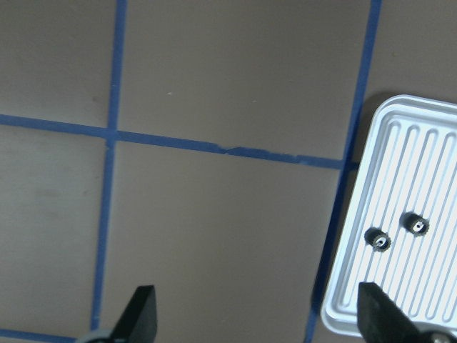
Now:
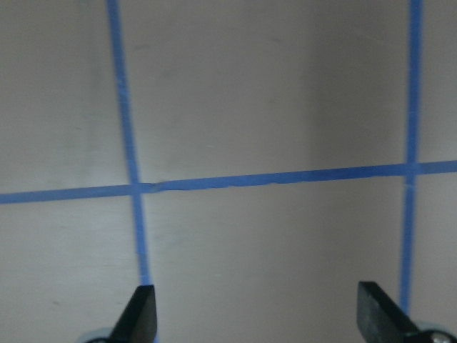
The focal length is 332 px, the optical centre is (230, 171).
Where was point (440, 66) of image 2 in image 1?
[137, 34]
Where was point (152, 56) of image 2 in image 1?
out of view
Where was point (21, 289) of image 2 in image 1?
out of view
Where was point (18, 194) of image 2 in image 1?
out of view
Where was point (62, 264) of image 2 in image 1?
out of view
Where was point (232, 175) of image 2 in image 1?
out of view
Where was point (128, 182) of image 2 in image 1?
out of view
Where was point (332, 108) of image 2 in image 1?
[39, 40]
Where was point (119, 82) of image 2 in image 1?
out of view
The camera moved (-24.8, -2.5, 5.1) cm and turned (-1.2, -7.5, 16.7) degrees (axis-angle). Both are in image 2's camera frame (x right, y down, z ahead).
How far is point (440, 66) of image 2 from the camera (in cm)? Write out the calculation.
In image 1: (137, 34)
Lens distortion: small
With the camera's turn undone = (137, 34) rotated by (1.2, 7.5, -16.7) degrees = (146, 56)
Shift in x = 146 - 440 = -294 px
Pixels from centre = 146 - 230 = -84 px
Depth = (focal length * move right - pixels from centre * move ahead) / shift = (332 * (-24.8) - (-84) * 5.1) / (-294) = (-8233.6 - (-428.4)) / (-294) = -7805.2 / (-294) = 26.5 cm
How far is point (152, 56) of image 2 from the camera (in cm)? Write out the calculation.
In image 1: out of view, so can't triangulate
Estimated depth ≈ 27.5 cm
